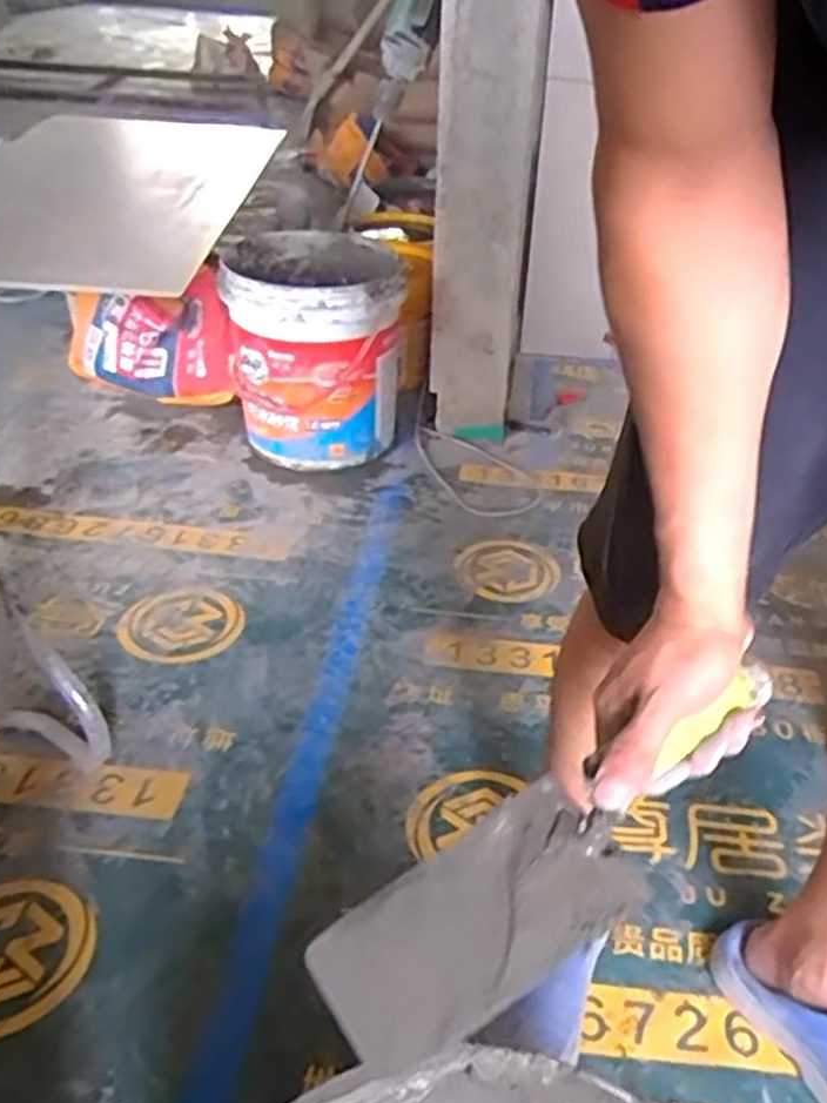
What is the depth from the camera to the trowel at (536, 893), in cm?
48.7
